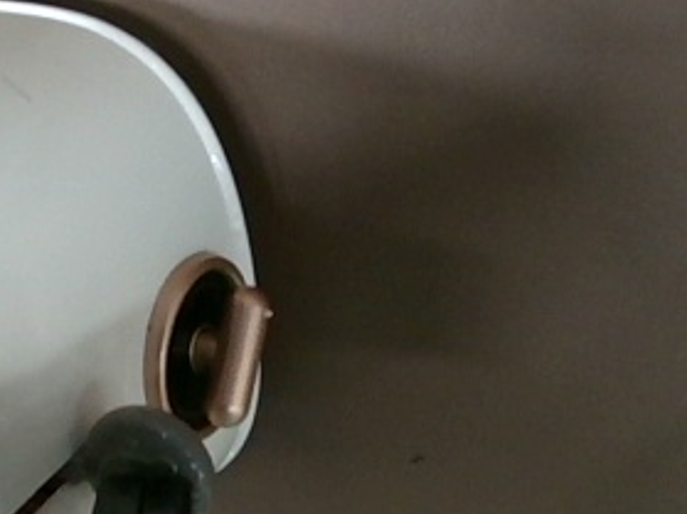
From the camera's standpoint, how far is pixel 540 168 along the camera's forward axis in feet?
0.65

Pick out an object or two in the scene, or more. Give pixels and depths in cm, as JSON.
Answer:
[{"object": "brownish round dial", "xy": [215, 343], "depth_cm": 19.9}]

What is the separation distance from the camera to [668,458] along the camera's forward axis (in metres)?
0.22

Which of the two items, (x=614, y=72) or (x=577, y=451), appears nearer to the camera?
(x=614, y=72)

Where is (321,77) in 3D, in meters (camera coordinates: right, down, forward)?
(-0.005, -0.040, 0.208)

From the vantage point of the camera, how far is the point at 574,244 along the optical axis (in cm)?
20.4

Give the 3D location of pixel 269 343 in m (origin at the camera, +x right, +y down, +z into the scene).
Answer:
(-0.020, 0.022, 0.247)

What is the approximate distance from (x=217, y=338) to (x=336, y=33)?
7.0 cm

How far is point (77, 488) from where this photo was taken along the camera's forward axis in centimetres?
16.2

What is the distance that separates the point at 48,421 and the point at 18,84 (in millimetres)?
66

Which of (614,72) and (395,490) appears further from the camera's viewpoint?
(395,490)

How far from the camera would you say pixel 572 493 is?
23.2 cm

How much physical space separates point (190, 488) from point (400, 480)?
4.28 inches

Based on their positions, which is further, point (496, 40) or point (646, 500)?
point (646, 500)

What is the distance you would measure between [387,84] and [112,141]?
0.196 feet

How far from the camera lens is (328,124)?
0.695ft

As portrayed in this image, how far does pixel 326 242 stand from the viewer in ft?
0.74

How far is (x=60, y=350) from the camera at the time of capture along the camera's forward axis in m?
0.16
